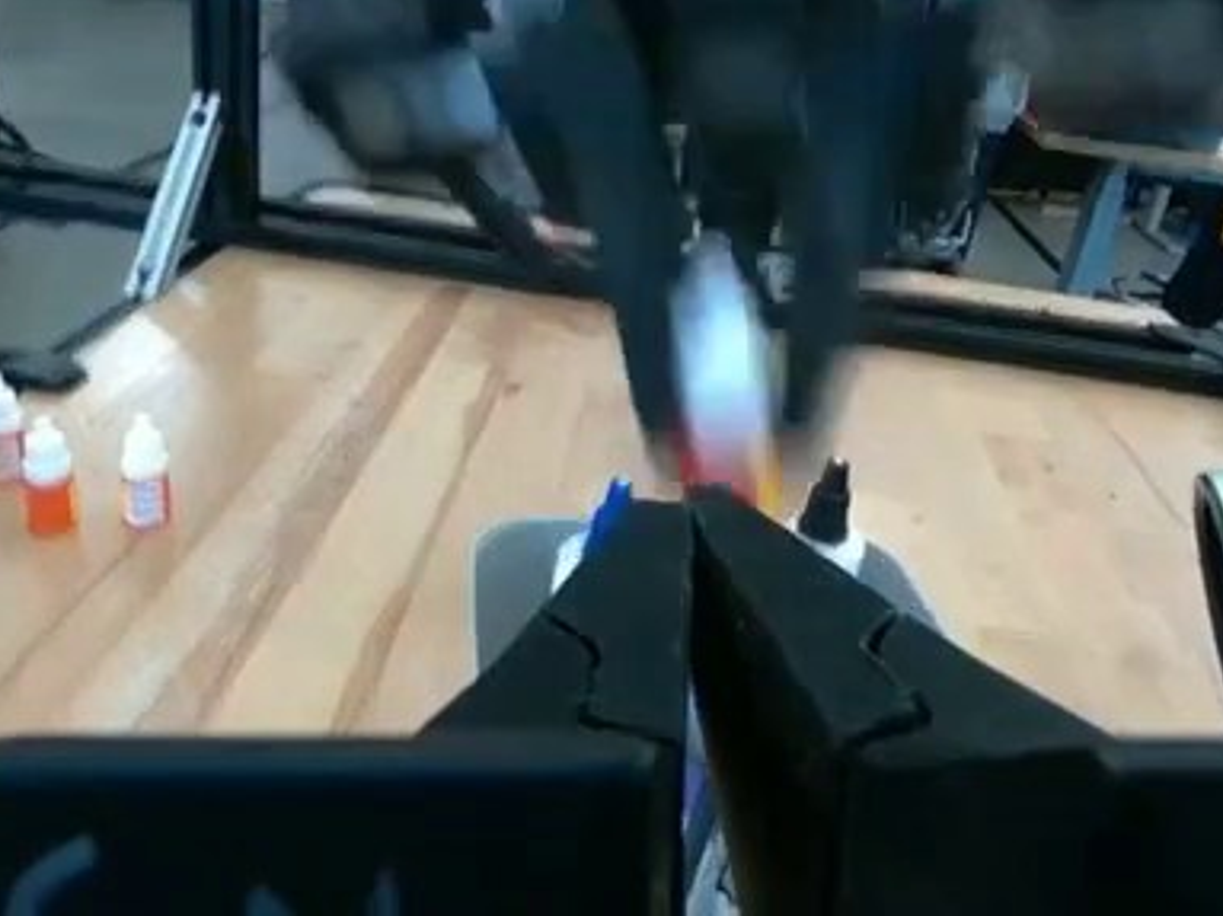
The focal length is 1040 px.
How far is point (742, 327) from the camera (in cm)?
17.5
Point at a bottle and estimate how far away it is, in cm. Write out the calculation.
Location: (148, 486)
Edge pixels: (140, 416), (148, 527)
Span in pixels = √((148 − 140)² + (527 − 416)²) = 111 px
Actual span ≈ 4.7 cm
Distance = focal length × actual span / span in pixels = 1040 × 4.7 / 111 = 44.0 cm
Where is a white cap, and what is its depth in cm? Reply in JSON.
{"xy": [49, 458], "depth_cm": 41.0}
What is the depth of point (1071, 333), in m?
0.753
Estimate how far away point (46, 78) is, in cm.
341.5
